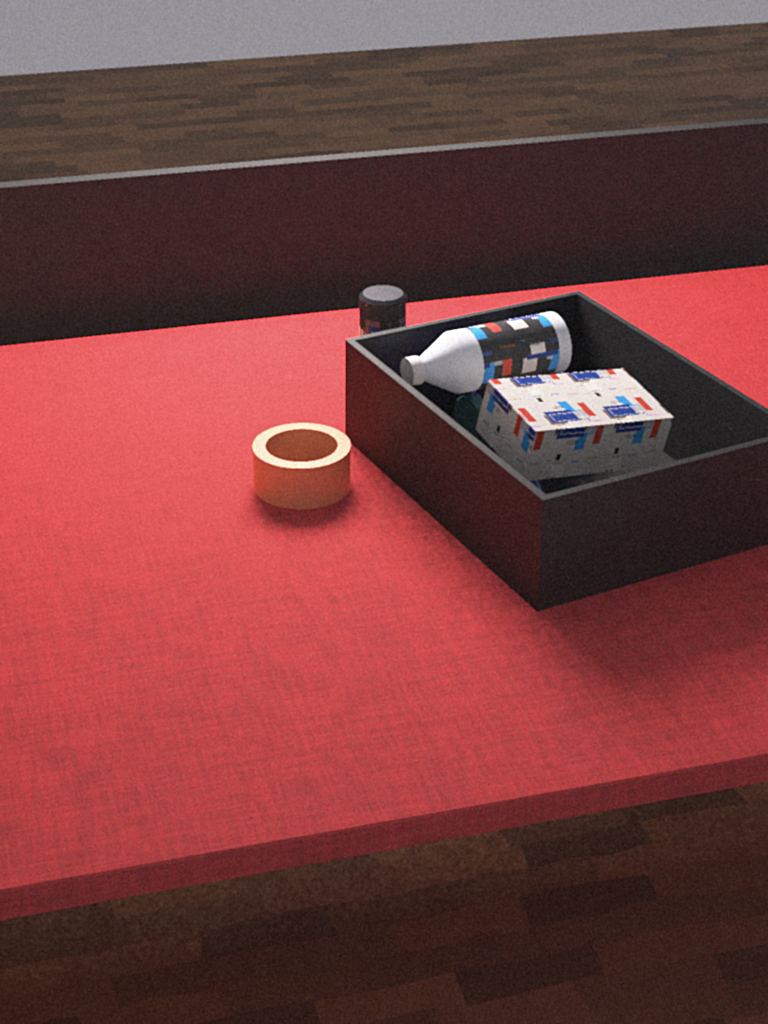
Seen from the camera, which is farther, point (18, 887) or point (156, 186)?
point (156, 186)

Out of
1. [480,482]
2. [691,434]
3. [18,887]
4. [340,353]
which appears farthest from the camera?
[340,353]

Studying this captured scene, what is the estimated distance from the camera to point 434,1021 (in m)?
2.320

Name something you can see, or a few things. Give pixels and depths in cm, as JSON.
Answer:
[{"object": "bottle", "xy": [492, 353], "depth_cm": 188.4}]

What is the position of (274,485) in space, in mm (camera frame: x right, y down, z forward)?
(-113, -27, 1847)

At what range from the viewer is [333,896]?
2526 millimetres

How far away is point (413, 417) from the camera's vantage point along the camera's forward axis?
1826mm

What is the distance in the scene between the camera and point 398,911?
2500 millimetres

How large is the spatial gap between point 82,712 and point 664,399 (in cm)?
74.7

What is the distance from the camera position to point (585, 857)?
8.535 feet

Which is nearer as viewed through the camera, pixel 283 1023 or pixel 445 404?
pixel 445 404

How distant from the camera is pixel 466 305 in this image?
2321 millimetres

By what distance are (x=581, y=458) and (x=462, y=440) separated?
0.124 metres

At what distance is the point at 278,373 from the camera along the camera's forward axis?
2.138 metres

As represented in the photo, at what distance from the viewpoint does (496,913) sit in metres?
2.498

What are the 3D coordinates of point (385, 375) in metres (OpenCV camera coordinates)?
(0.002, -0.141, 1.862)

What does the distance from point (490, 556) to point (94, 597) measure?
382 millimetres

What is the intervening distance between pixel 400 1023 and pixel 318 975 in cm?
13.8
